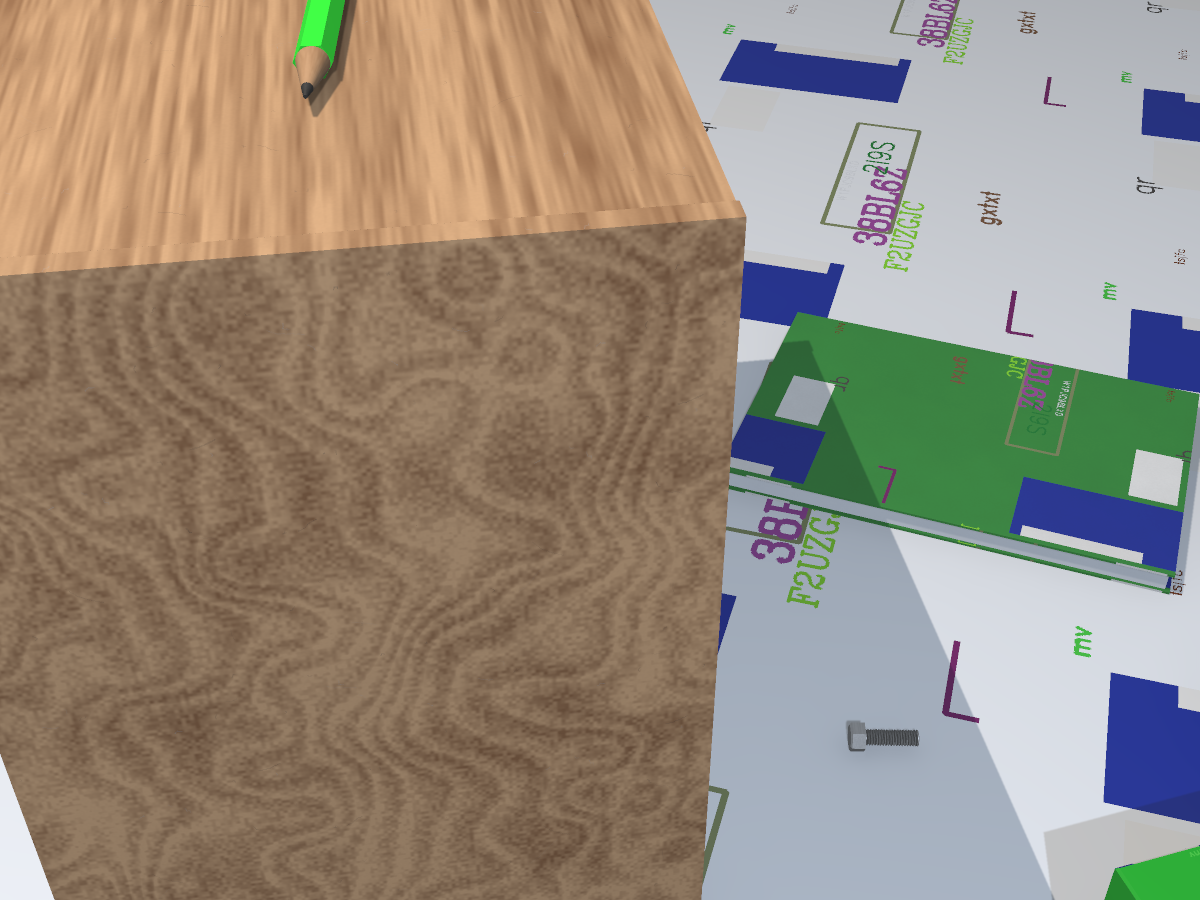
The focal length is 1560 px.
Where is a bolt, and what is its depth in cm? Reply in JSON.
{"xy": [878, 737], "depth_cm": 55.0}
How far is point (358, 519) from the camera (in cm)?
34.9
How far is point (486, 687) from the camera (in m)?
0.389
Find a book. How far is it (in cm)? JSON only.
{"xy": [973, 449], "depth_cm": 67.1}
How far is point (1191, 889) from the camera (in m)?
0.423
